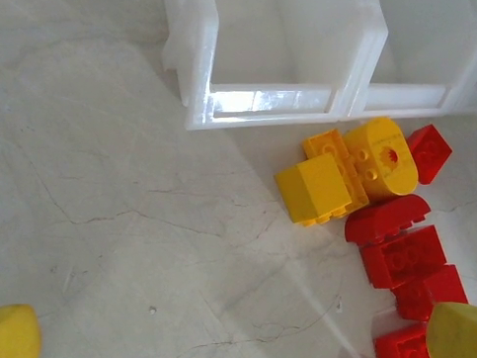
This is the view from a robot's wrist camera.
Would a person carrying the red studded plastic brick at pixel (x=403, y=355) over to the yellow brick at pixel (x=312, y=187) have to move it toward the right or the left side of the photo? Left
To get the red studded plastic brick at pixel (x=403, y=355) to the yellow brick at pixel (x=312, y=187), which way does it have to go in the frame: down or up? Up
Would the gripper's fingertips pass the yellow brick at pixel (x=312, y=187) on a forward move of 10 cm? No
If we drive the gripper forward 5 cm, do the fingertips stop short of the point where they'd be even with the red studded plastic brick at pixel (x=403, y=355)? Yes
